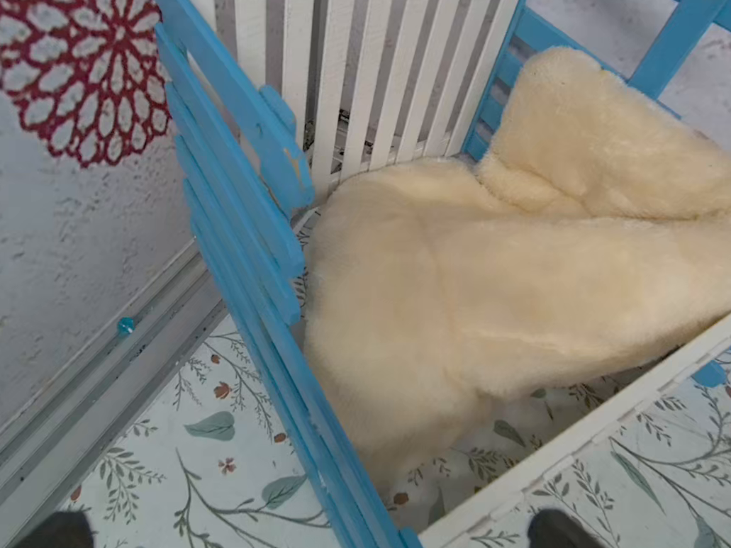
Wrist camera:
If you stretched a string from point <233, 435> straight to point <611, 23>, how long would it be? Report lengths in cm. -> 41.4 cm
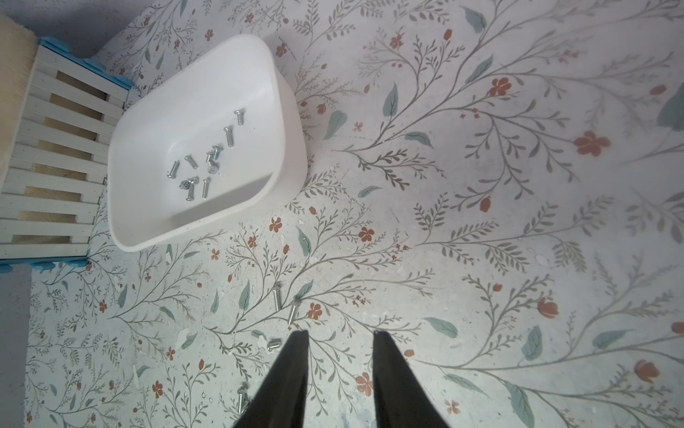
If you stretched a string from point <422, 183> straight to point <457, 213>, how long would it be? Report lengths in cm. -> 3.8 cm
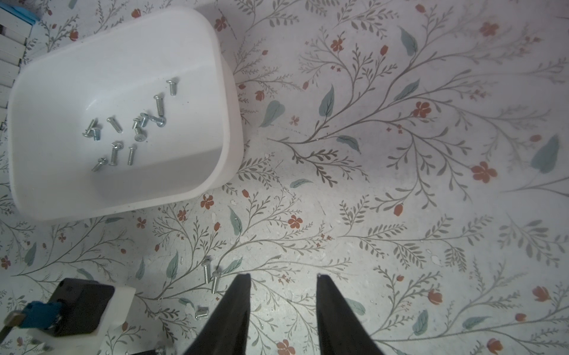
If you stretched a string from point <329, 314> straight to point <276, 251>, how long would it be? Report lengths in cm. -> 14.7 cm
